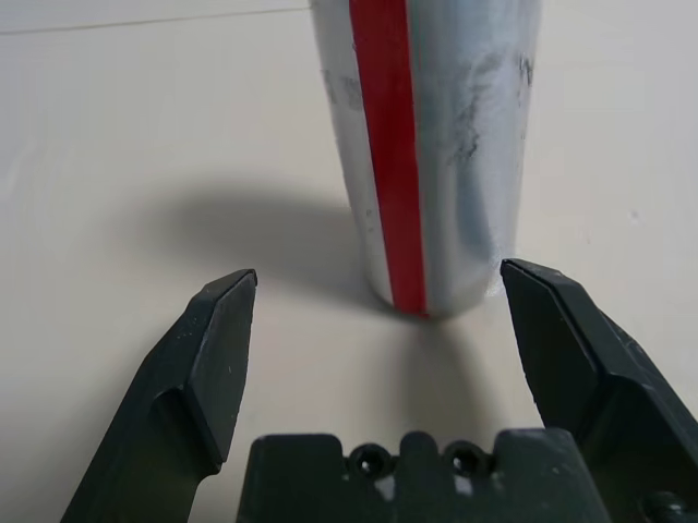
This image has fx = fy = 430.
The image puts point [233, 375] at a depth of 101 mm.
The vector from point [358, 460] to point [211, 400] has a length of 37 mm.
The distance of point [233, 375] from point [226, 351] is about 8 mm.
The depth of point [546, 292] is 99 mm.
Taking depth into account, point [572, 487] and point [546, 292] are 51 mm apart.
